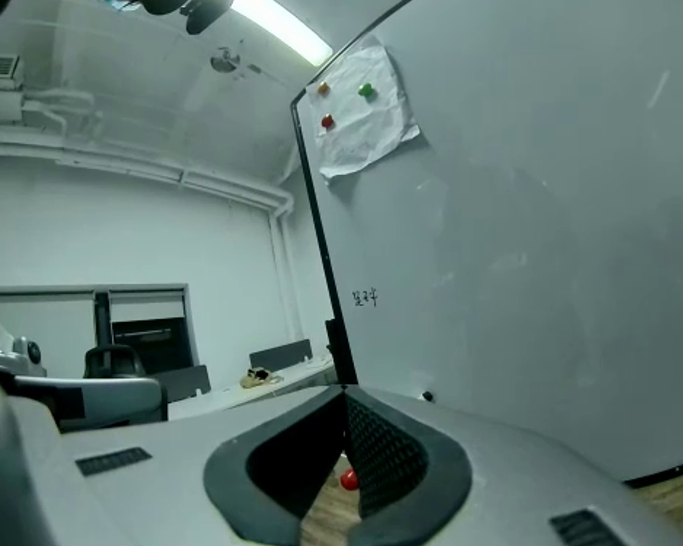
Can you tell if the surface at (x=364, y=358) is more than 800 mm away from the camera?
No
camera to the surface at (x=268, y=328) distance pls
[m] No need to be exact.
2.40 m
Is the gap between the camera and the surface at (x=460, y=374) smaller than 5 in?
No
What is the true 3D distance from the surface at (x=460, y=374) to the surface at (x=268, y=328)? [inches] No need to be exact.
95 in
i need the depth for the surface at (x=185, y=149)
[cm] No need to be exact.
221 cm
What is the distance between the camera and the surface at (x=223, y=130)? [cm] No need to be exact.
223 cm
